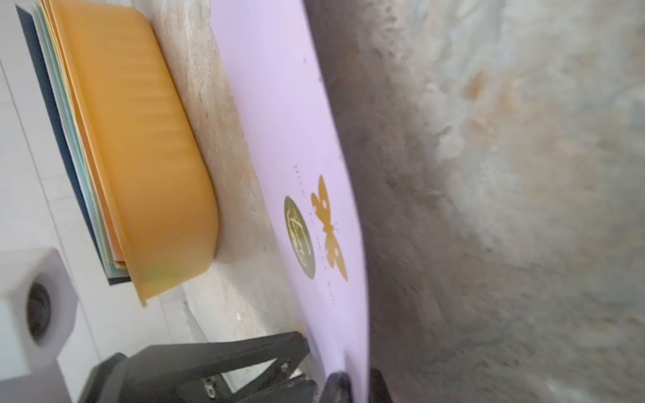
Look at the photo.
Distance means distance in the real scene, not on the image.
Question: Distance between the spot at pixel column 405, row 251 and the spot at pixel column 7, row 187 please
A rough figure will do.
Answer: Roughly 30 inches in a straight line.

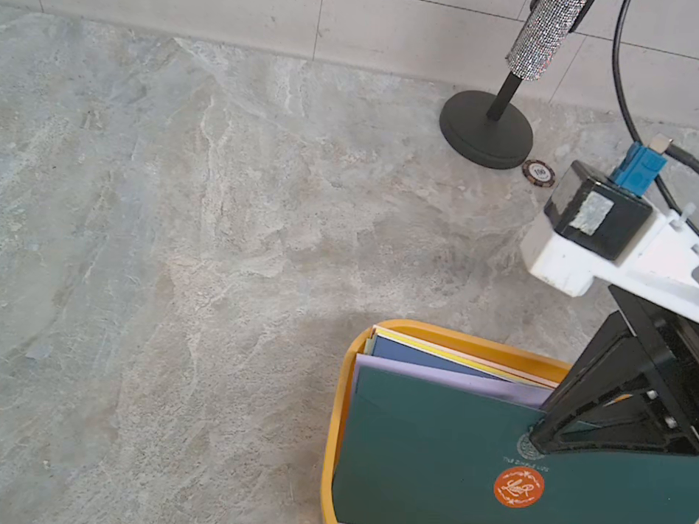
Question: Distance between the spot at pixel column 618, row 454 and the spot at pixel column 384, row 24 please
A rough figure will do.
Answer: Roughly 19 inches in a straight line.

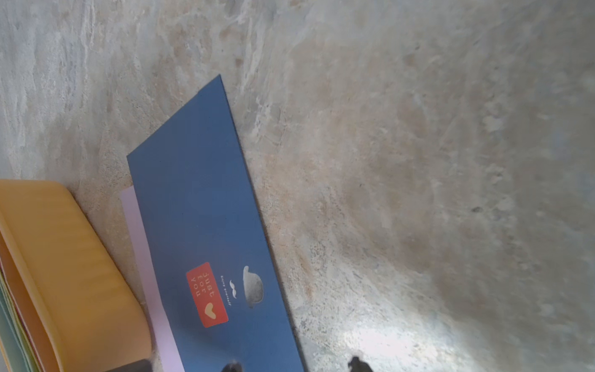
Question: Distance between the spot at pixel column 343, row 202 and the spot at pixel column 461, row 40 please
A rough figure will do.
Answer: Roughly 3 inches in a straight line.

